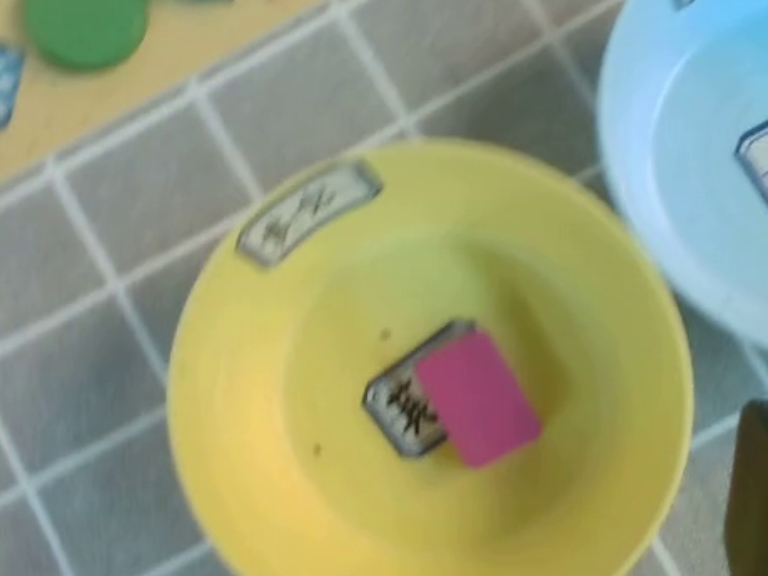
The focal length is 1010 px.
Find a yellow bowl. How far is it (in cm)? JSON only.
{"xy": [237, 471], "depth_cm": 25.3}
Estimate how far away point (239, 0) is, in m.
0.30
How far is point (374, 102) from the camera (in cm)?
29.4
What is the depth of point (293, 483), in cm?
27.2
